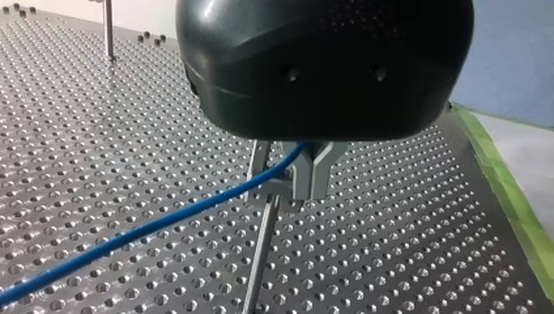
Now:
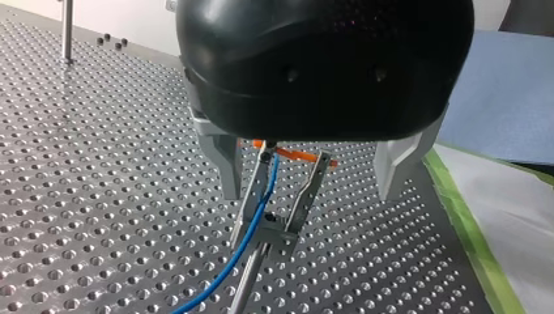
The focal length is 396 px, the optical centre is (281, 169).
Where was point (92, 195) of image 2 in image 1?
[134, 174]
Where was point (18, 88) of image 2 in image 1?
[68, 85]
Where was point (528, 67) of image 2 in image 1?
out of view
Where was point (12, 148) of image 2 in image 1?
[63, 136]
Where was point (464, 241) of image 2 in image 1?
[506, 209]
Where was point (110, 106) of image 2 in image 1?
[150, 96]
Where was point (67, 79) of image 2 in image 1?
[110, 74]
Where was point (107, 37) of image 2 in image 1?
[147, 34]
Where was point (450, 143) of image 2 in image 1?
[495, 112]
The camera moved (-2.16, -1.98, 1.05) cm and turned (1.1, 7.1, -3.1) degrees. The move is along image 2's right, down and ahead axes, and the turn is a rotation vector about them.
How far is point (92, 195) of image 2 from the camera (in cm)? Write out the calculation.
In image 1: (134, 174)
Lens distortion: small
With the camera's turn undone = (134, 174) rotated by (-1.1, -7.1, 3.1) degrees = (75, 172)
Disparity in y = 172 − 195 = -23 px
Pixels from centre = 172 − 169 = 3 px
Depth = (focal length × move down − pixels from centre × move ahead) ÷ disparity = (396 × (-1.98) − 3 × 1.05) ÷ (-23) = (-784.08 − 3.15) ÷ (-23) = -787.23 ÷ (-23) = 34.2 cm
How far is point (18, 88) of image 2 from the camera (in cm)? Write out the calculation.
In image 1: (68, 85)
Lens distortion: small
With the camera's turn undone = (68, 85) rotated by (-1.1, -7.1, 3.1) degrees = (6, 73)
Disparity in y = 73 − 88 = -15 px
Pixels from centre = 73 − 169 = -96 px
Depth = (focal length × move down − pixels from centre × move ahead) ÷ disparity = (396 × (-1.98) − (-96) × 1.05) ÷ (-15) = (-784.08 − (-100.8)) ÷ (-15) = -683.28 ÷ (-15) = 45.6 cm
